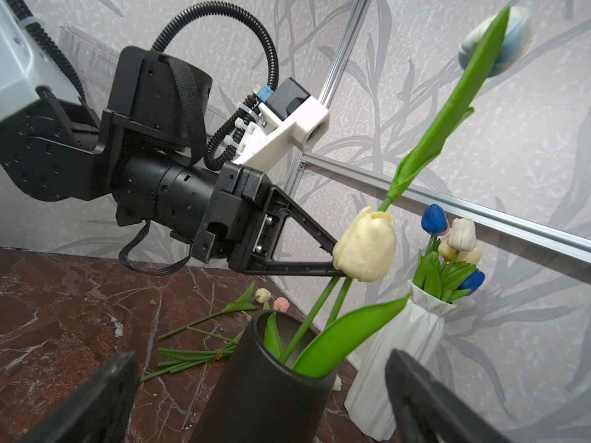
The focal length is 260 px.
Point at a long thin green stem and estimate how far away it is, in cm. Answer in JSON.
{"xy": [303, 326], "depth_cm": 19.7}
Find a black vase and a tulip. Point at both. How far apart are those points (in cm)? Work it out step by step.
Black vase: at (267, 403), depth ≈ 17.0 cm
Tulip: at (365, 247), depth ≈ 14.6 cm
Gap in the image plane ≈ 11.2 cm
Depth gap = 17.0 - 14.6 = 2.4 cm
Distance = sqrt(gap in the image plane^2 + depth gap^2) = sqrt(11.2^2 + 2.4^2) = 11.5 cm
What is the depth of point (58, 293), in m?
0.45
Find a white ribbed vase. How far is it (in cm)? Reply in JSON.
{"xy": [413, 332], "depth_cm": 39.7}
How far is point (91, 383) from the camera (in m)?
0.07
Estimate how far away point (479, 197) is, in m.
0.51
